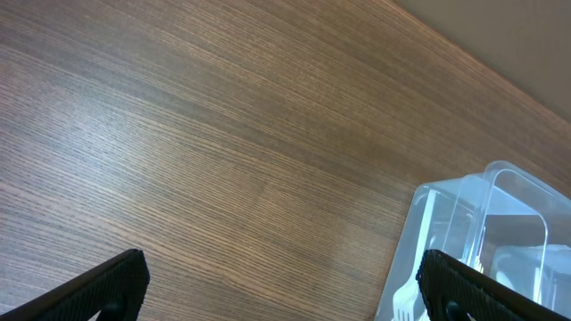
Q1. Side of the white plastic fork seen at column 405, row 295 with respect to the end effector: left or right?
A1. right

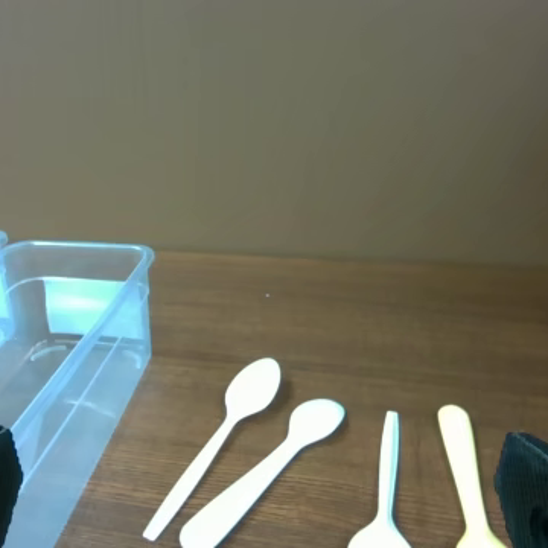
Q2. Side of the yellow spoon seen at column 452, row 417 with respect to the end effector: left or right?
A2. right

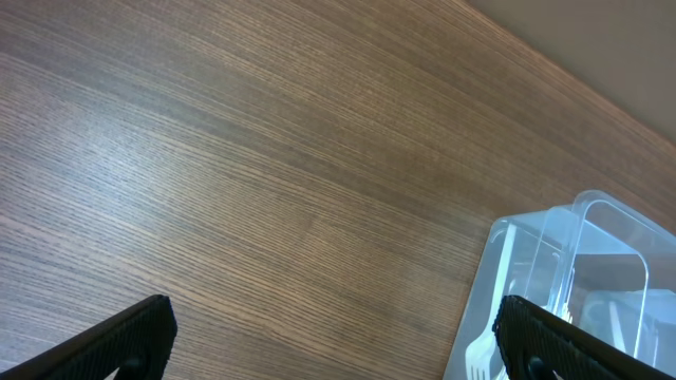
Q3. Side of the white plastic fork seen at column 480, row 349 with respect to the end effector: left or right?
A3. right

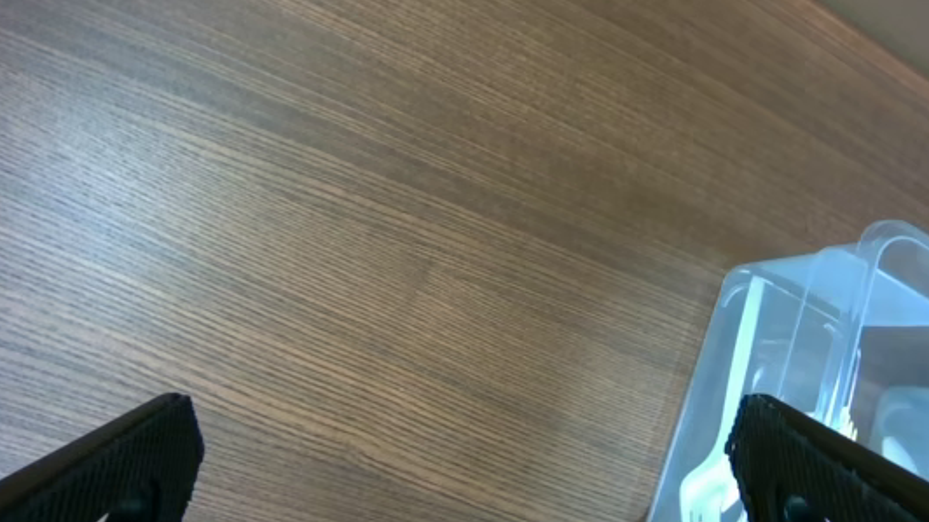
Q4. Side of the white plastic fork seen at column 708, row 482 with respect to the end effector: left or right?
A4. right

